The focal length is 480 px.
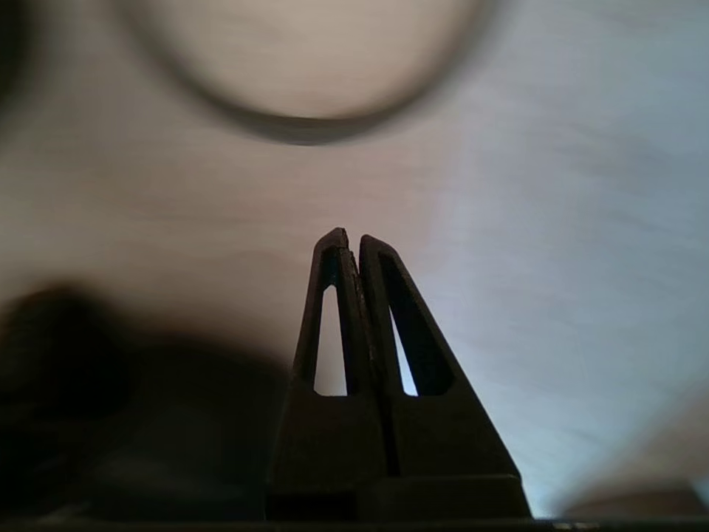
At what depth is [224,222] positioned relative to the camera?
442mm

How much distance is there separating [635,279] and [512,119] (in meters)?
0.253

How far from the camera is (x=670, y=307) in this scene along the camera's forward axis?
55.1 centimetres

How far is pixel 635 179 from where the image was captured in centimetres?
42.9

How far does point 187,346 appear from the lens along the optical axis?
21.82 inches

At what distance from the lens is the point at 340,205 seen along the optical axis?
434 millimetres

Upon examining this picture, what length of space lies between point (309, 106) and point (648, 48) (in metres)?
0.246

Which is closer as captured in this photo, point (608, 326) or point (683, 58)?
point (683, 58)

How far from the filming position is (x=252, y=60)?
33.7 cm

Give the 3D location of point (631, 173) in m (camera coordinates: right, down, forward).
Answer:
(0.237, -0.080, 0.424)

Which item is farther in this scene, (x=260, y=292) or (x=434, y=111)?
(x=260, y=292)

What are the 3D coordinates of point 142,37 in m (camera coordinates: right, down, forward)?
(-0.148, -0.159, 0.317)

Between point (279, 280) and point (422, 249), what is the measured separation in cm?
15.2

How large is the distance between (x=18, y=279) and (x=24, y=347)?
88mm

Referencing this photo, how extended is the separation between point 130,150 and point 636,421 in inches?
29.81

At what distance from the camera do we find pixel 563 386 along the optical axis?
654 mm

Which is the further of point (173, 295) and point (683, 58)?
point (173, 295)

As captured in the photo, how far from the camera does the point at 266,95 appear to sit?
35.7cm

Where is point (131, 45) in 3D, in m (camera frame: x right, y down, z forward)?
(-0.158, -0.156, 0.322)

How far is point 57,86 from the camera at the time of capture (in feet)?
1.109

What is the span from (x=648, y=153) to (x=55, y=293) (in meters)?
0.589
